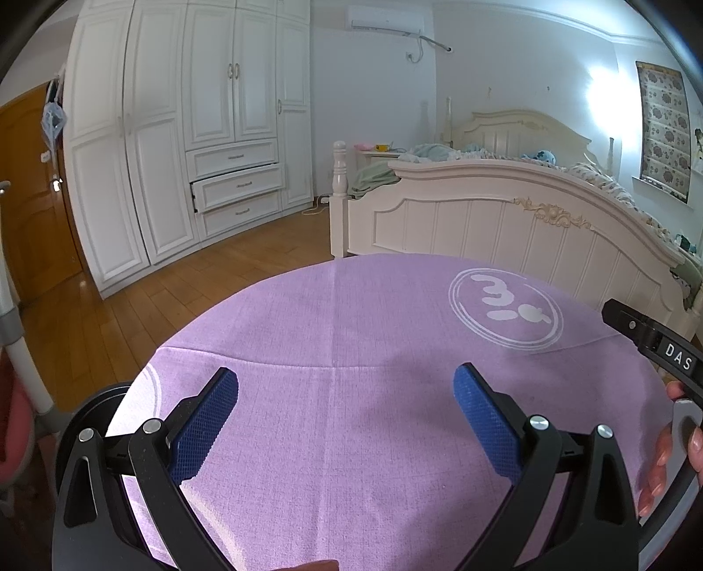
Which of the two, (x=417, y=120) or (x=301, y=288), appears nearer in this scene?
(x=301, y=288)

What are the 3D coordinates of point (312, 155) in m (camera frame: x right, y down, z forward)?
(-0.325, -1.373, 2.457)

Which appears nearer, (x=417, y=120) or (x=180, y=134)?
(x=180, y=134)

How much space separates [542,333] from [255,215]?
225.4 cm

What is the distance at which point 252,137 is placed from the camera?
1.847 metres

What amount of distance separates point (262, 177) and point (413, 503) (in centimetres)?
232.6

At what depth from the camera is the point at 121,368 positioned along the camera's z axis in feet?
2.670

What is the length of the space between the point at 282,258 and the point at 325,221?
78.2 centimetres

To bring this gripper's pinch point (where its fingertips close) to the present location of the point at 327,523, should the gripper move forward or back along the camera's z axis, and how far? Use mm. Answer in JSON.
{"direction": "back", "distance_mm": 22}

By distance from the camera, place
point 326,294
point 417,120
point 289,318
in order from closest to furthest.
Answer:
point 289,318 → point 326,294 → point 417,120

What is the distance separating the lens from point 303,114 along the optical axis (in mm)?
2158

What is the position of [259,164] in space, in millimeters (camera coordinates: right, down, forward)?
(-710, -1070, 2002)

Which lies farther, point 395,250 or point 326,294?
point 395,250

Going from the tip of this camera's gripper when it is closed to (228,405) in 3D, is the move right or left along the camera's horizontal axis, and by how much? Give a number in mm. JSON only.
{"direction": "left", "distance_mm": 47}

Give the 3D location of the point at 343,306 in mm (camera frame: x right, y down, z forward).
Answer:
(-1, 14, 280)

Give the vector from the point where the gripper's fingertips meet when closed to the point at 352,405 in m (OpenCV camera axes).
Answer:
(0.006, 0.046, 0.051)

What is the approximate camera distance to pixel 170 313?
115.2 cm

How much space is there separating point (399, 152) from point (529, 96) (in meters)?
1.598

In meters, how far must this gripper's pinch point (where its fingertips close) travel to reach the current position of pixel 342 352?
0.097

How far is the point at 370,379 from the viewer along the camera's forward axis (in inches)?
7.96

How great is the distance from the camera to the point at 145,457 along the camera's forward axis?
0.047 m

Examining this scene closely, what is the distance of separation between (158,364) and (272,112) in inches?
93.54

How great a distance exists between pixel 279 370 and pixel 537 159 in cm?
279.1

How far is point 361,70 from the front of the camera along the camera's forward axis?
2.059m

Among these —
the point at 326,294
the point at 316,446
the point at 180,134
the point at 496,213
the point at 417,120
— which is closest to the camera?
the point at 316,446

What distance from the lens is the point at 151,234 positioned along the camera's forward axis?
1.448 metres

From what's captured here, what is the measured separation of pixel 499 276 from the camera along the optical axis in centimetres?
32.0
